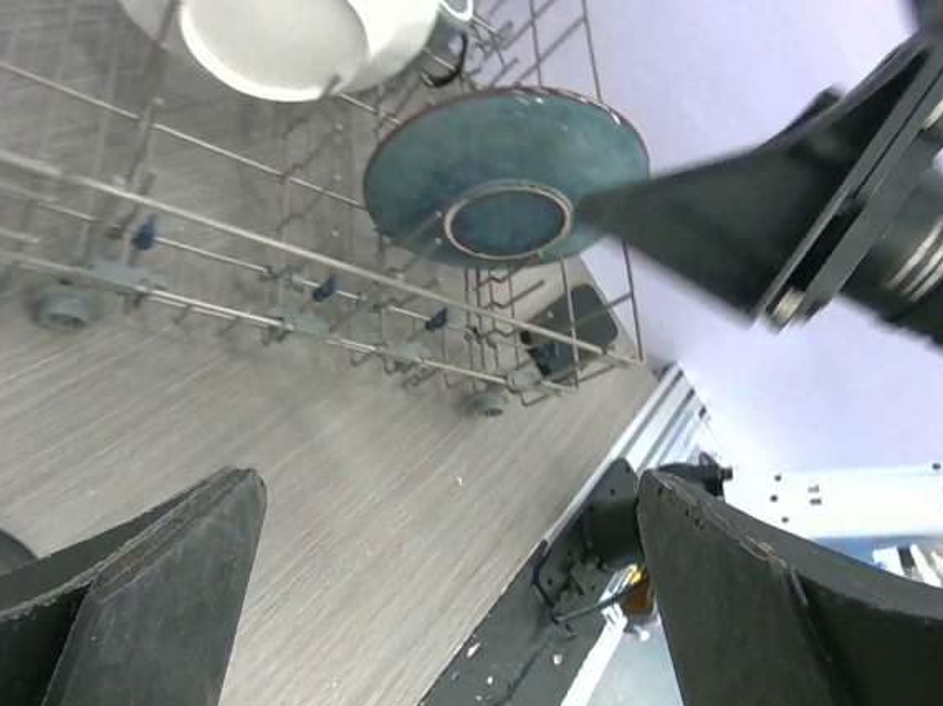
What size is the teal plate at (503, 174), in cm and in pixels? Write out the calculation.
Real size ≈ 20.2 cm
Edge pixels: (362, 186), (649, 168)
Size in pixels = √((649 − 362)² + (186 − 168)²) = 288 px
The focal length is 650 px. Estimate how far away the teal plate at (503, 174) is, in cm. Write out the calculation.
Distance from the camera = focal length × real size / size in pixels = 650 × 20.2 / 288 = 45.6 cm
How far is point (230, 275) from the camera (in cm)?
48.1
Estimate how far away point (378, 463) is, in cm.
51.2
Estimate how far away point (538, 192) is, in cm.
44.4
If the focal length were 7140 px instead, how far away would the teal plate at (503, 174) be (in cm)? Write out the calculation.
Distance from the camera = focal length × real size / size in pixels = 7140 × 20.2 / 288 = 500.8 cm
